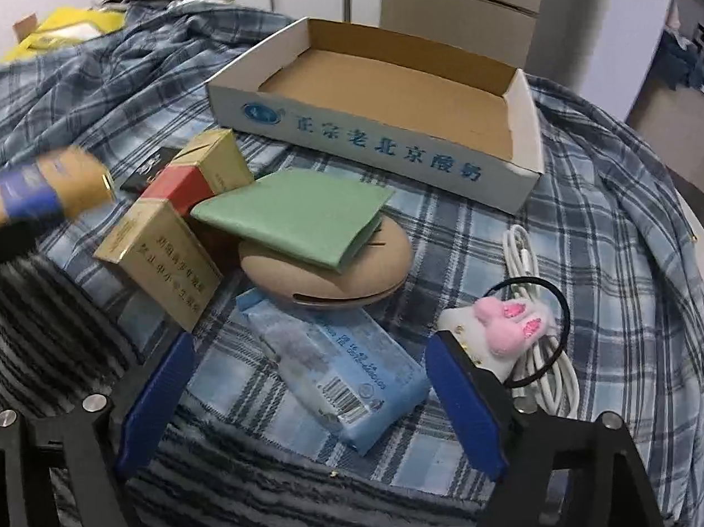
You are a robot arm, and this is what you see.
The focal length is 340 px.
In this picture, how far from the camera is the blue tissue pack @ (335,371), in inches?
4.9 inches.
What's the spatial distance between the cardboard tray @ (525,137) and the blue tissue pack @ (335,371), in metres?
0.224 metres.
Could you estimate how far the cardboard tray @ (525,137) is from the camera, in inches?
8.5 inches.
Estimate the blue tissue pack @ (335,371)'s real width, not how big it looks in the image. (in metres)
0.045 metres.
